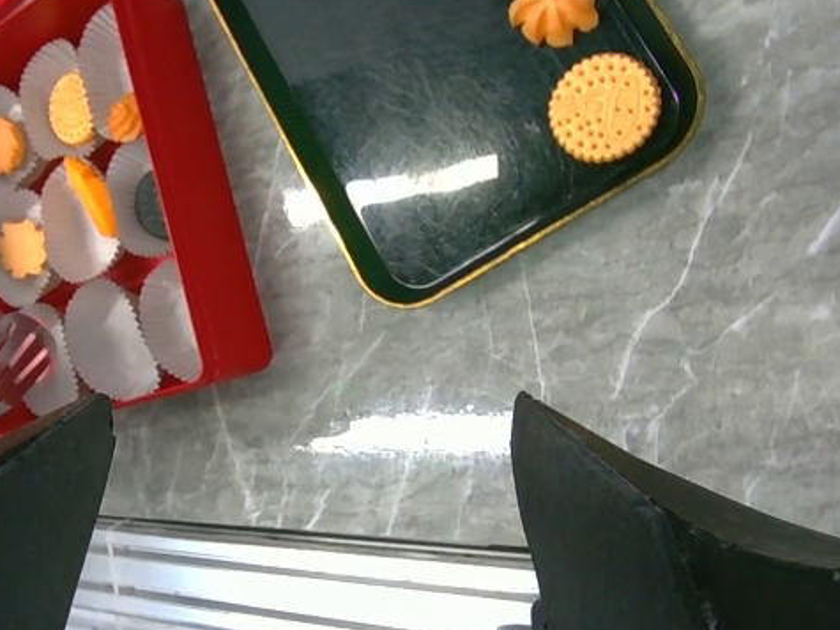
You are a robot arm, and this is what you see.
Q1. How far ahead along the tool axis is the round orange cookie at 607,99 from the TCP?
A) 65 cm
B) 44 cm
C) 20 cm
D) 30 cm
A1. C

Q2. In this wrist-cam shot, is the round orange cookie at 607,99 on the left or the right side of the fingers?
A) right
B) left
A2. A

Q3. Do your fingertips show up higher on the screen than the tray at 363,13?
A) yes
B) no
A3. B

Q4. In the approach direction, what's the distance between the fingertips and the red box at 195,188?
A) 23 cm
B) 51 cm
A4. A

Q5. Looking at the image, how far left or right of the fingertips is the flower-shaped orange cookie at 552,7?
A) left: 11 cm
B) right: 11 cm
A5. B

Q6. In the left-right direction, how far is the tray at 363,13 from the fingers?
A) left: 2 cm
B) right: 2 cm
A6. B

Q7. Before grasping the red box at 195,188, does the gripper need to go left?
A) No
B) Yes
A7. B

